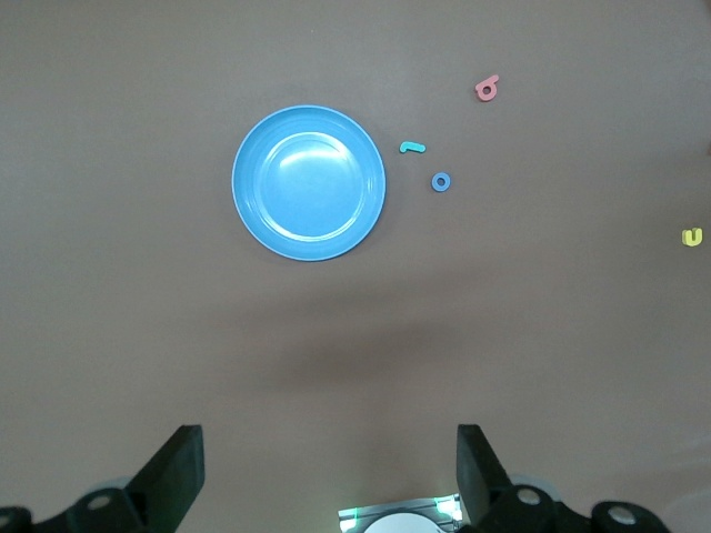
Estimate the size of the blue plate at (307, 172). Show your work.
Physical span ≈ 19.7 cm
Edges: (308, 106), (308, 260)
Apparent span = 260 - 106 = 154 px
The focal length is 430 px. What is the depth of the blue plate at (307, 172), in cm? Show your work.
Depth = focal length · physical span / apparent span = 430 · 19.7 / 154 = 55.0 cm
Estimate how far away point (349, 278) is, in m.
0.603
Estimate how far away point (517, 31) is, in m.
0.548
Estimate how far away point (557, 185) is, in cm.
58.7
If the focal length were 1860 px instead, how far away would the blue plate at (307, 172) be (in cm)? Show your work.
Depth = focal length · physical span / apparent span = 1860 · 19.7 / 154 = 237.9 cm
